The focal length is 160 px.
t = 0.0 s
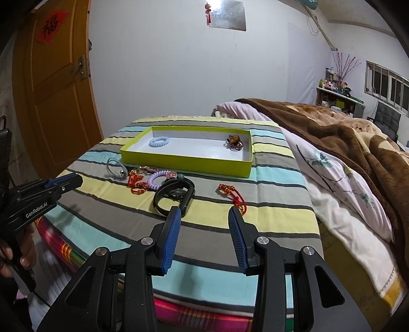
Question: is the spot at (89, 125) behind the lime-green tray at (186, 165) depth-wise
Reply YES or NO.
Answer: YES

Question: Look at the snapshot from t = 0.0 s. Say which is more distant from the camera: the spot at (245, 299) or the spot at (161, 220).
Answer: spot at (161, 220)

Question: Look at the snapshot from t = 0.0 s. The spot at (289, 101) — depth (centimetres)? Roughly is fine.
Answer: 167

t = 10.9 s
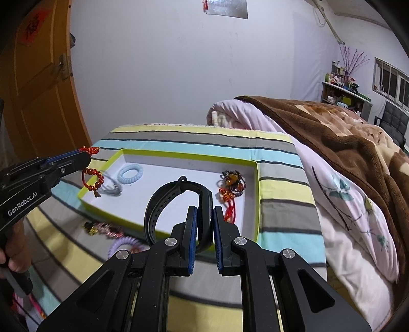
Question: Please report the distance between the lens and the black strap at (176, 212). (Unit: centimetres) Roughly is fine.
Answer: 22

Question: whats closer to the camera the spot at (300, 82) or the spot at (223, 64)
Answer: spot at (223, 64)

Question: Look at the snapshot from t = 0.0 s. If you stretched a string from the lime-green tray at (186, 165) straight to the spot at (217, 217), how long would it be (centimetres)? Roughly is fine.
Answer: 12

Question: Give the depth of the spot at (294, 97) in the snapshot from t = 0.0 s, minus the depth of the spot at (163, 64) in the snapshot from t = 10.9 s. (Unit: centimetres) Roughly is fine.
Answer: 65

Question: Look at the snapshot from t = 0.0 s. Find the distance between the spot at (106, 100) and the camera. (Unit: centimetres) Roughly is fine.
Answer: 115

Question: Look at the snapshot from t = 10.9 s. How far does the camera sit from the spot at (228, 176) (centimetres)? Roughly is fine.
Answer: 25

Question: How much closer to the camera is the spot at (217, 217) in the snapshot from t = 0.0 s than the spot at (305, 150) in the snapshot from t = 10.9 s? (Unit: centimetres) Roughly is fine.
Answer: 19

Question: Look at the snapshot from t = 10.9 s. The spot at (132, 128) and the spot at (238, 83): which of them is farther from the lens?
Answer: spot at (238, 83)

